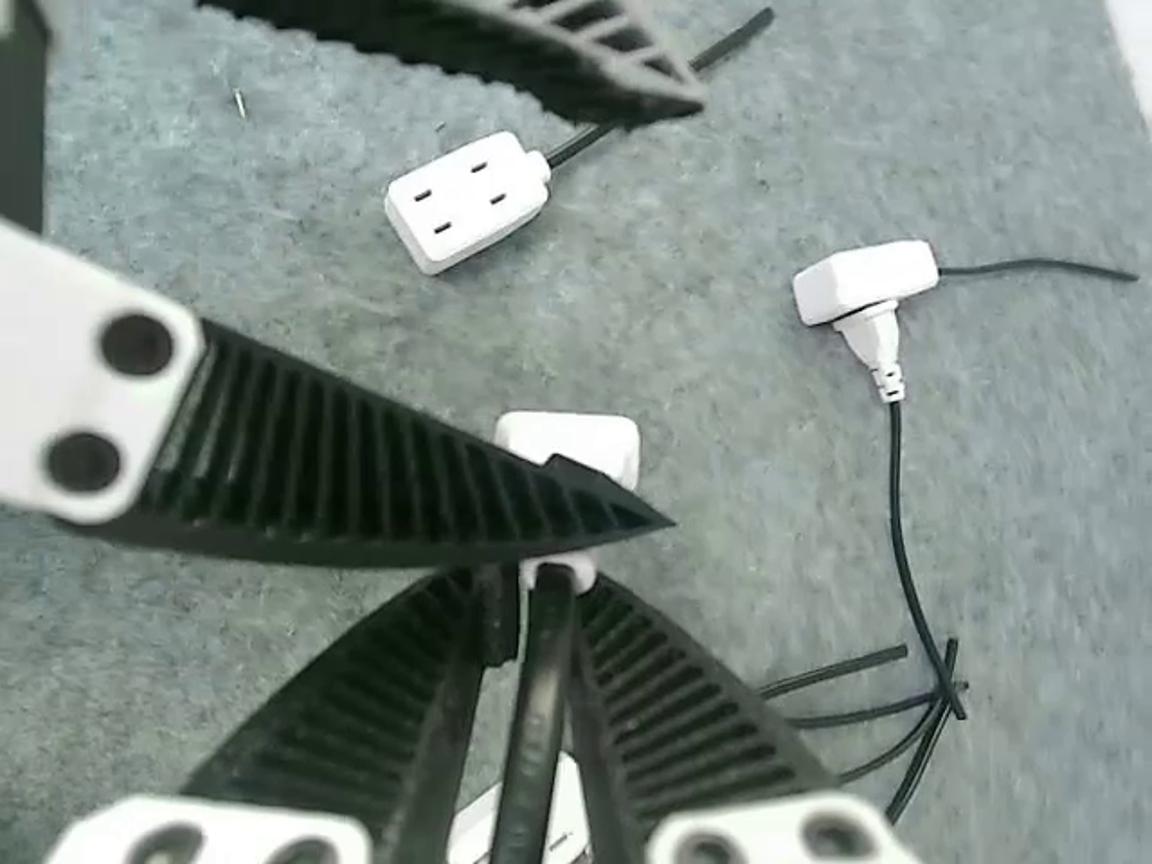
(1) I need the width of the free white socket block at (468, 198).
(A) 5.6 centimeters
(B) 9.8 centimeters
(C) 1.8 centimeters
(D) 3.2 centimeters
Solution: (D) 3.2 centimeters
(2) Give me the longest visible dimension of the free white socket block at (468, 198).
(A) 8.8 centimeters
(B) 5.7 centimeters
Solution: (B) 5.7 centimeters
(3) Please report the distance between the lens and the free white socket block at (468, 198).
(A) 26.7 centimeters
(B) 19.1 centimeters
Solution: (A) 26.7 centimeters
